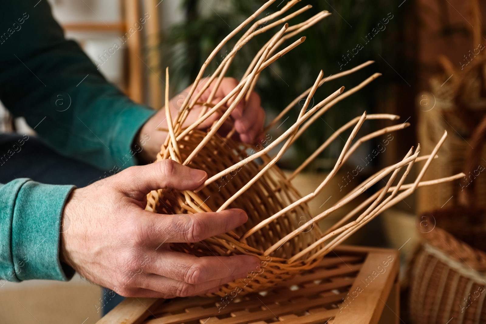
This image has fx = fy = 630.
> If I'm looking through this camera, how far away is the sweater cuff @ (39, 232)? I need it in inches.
21.0
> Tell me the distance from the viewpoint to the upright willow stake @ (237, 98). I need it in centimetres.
49.0
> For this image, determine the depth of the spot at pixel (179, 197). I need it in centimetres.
52.3
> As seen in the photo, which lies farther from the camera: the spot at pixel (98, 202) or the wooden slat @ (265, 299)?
wooden slat @ (265, 299)
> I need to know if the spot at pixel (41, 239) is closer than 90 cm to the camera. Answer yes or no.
Yes
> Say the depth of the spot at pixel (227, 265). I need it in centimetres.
51.6
